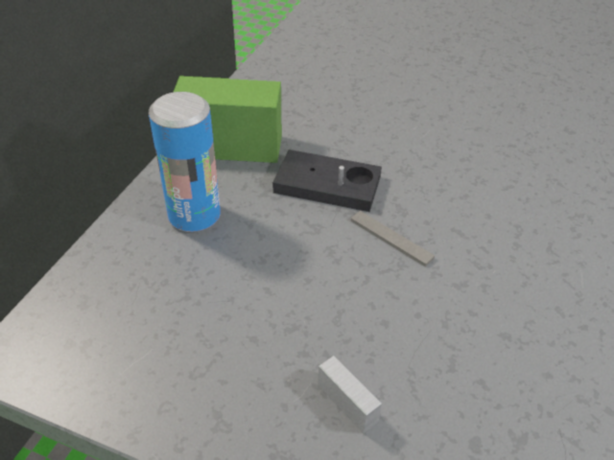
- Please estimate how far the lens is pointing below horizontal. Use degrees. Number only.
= 45
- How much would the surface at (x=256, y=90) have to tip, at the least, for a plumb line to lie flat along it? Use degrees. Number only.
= 90
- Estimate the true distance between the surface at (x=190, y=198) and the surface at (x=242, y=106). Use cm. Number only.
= 12.6
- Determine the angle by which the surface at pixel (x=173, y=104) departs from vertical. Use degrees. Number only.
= 90
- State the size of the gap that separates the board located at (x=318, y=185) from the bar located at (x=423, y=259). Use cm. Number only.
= 0.6
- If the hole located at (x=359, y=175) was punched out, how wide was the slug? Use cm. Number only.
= 3.0
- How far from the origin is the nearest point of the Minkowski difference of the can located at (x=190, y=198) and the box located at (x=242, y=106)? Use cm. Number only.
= 6.7
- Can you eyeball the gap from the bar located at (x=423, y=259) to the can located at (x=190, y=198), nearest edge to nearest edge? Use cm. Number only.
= 13.3
